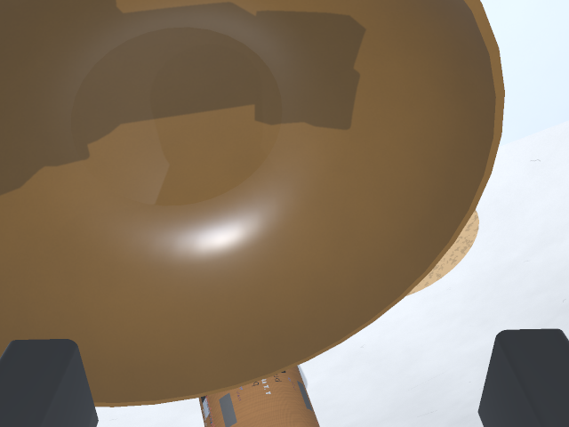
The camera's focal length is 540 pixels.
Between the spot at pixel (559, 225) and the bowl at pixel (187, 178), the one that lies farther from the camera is the spot at pixel (559, 225).
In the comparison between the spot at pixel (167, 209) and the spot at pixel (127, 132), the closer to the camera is the spot at pixel (127, 132).
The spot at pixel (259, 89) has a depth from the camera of 20.0 cm.
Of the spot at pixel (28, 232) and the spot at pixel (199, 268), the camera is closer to the spot at pixel (28, 232).
